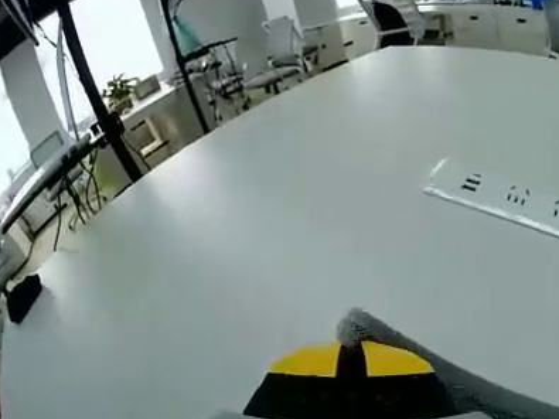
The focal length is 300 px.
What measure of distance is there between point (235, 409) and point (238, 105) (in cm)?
313.6

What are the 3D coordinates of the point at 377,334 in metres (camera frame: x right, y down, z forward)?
(0.052, 0.070, 0.150)

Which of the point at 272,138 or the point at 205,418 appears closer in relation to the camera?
the point at 205,418

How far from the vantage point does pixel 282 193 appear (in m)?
0.303

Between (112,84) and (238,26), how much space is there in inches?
95.86

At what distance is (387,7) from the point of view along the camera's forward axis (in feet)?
5.990

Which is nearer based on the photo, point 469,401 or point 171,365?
point 469,401

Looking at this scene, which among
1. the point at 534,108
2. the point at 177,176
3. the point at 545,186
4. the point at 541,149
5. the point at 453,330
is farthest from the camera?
the point at 177,176

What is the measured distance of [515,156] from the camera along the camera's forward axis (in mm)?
217

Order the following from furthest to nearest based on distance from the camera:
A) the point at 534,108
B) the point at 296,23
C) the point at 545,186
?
1. the point at 296,23
2. the point at 534,108
3. the point at 545,186

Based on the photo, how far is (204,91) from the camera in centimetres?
204.1

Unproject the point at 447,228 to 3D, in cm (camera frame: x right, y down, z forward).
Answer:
(11.9, 1.4, 19.0)

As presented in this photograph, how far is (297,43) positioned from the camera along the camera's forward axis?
275.5 cm

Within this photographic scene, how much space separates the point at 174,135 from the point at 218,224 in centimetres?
295.2

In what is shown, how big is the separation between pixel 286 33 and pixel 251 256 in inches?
121.58

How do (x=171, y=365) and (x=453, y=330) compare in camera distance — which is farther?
(x=171, y=365)

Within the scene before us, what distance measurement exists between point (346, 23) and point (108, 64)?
3.292 m

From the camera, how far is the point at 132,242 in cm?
34.3

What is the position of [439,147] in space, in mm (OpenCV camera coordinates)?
(161, -64, 270)

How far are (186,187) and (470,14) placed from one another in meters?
2.506

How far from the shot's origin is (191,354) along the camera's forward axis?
7.36 inches

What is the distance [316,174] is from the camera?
0.308 meters

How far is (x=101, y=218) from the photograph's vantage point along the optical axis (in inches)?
17.93
